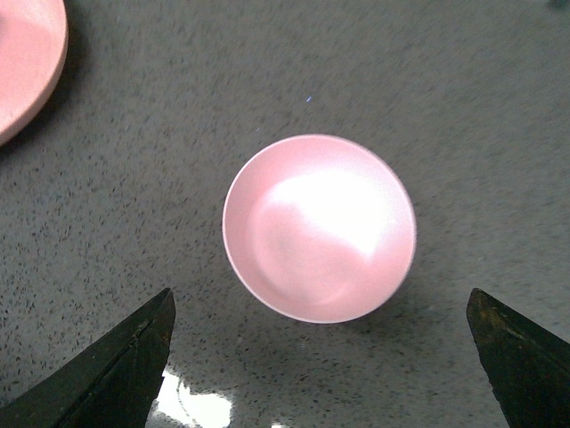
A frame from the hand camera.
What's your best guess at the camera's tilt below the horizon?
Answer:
~71°.
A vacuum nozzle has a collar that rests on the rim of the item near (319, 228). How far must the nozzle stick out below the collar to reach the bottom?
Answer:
~42 millimetres.
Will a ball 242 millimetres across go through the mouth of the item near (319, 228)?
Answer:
No.
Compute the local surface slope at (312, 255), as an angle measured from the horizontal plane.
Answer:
~3°.
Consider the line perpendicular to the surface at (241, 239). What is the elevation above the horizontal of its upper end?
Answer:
~27°.
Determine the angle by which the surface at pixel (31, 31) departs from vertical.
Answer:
~87°.
